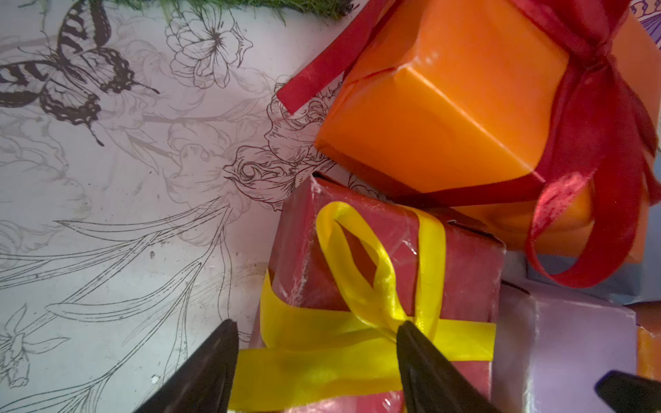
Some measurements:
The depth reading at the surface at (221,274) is 160 millimetres.
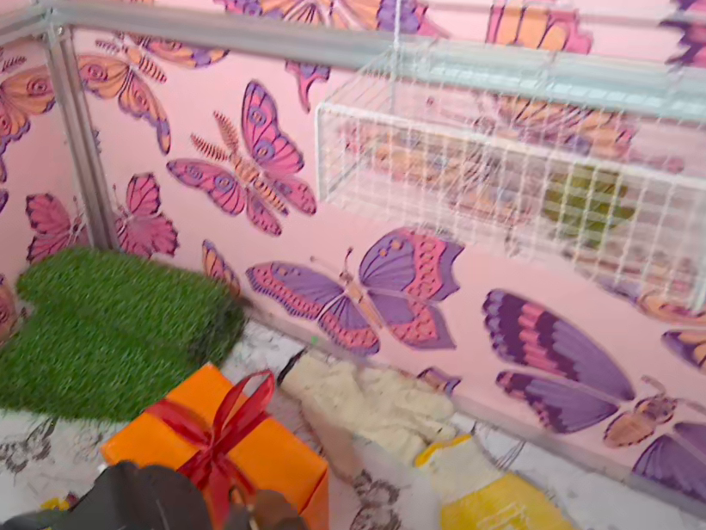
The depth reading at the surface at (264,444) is 556 millimetres.
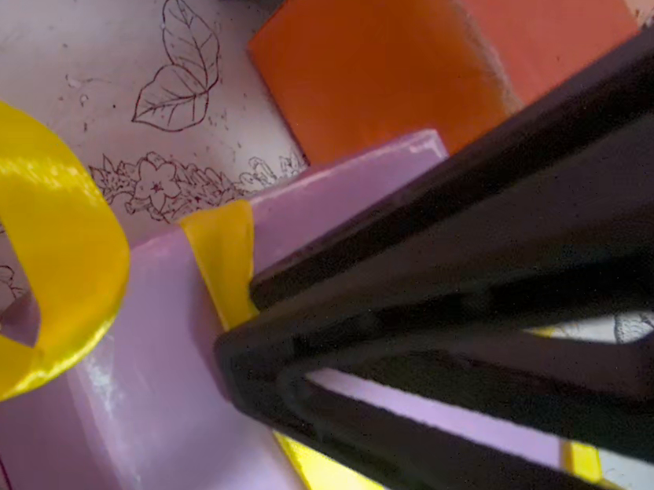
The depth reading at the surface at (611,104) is 82 millimetres.
